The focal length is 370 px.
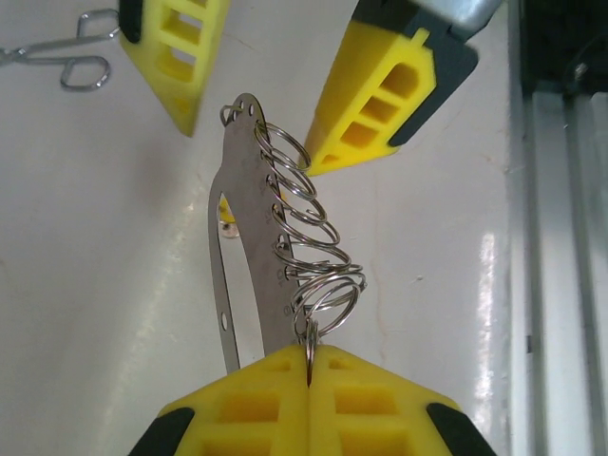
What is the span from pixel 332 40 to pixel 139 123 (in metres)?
0.18

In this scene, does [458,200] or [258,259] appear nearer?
[258,259]

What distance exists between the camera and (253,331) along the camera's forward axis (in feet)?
0.76

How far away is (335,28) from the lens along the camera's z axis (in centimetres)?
34.1

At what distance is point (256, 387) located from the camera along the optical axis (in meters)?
0.07

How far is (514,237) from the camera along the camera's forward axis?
0.799 ft

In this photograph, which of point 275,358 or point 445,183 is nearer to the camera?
point 275,358

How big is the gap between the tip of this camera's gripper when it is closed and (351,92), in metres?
0.08

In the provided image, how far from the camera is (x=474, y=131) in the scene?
280mm

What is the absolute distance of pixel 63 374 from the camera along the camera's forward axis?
0.761 feet

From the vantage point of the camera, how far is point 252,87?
12.57 inches

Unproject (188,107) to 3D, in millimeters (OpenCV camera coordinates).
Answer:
(-37, -38, 120)

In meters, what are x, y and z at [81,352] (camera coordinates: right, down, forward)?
(-0.143, 0.080, 0.237)

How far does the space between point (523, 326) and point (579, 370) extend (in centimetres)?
3.5

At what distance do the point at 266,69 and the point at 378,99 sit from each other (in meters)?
0.23

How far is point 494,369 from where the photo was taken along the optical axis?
21.2 centimetres

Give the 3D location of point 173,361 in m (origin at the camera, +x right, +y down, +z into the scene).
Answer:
(-0.081, 0.083, 0.230)

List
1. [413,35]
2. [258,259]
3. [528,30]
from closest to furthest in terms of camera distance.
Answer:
[413,35] < [258,259] < [528,30]

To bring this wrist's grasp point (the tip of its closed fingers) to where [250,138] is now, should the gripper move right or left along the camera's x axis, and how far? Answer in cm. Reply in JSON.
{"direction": "left", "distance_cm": 2.0}

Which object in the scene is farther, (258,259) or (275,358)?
(258,259)

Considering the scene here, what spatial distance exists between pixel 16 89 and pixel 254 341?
33.1 centimetres

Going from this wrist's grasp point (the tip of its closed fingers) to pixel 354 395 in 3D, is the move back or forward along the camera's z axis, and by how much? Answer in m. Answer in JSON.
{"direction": "back", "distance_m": 0.022}

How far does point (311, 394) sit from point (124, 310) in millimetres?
215

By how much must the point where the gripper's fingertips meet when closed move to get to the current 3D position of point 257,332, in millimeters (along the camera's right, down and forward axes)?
(-31, 30, 139)

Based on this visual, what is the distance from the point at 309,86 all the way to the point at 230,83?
0.228 feet

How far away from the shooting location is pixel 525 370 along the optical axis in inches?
8.26

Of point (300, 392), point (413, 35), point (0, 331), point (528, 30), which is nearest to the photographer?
point (300, 392)
